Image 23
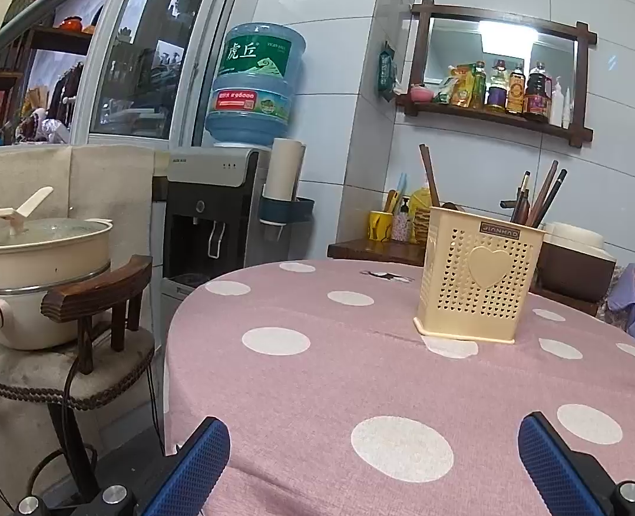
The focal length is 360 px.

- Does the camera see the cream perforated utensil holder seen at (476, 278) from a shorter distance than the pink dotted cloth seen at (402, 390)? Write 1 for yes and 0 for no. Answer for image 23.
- 0
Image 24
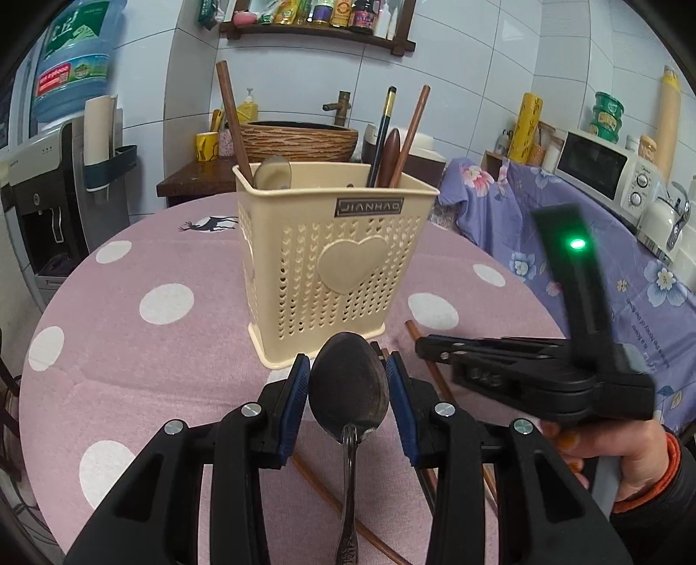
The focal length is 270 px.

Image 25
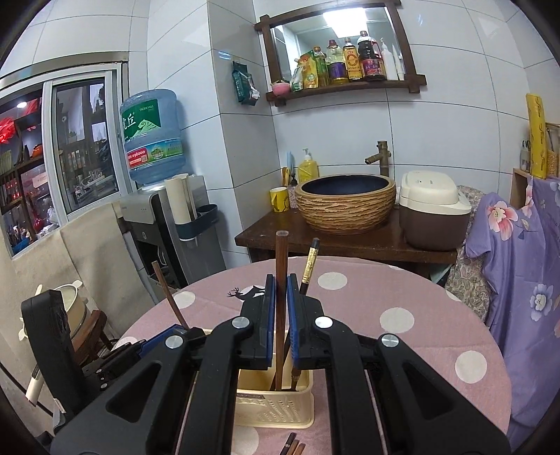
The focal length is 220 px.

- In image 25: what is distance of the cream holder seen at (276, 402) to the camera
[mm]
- 142 millimetres.
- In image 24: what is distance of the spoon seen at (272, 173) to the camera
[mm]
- 177 millimetres.
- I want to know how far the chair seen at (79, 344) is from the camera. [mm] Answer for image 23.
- 422 millimetres.
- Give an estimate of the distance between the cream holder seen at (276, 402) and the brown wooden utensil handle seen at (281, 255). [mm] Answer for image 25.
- 141 millimetres.
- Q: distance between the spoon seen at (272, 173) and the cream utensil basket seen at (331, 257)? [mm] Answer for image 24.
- 79 millimetres.
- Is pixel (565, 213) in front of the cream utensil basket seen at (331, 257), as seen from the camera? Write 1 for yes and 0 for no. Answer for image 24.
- 1
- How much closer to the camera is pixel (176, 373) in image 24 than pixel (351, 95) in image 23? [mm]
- 868 millimetres.
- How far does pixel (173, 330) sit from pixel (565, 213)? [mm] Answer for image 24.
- 313 millimetres.
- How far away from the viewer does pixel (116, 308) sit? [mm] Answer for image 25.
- 762 millimetres.
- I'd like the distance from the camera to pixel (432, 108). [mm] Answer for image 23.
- 1273 millimetres.
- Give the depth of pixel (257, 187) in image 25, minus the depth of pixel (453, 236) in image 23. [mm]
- 565 millimetres.
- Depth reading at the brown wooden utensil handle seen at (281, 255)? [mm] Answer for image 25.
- 118 millimetres.
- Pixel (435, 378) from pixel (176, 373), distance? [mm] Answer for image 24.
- 237 millimetres.
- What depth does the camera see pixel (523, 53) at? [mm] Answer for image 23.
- 1120 millimetres.
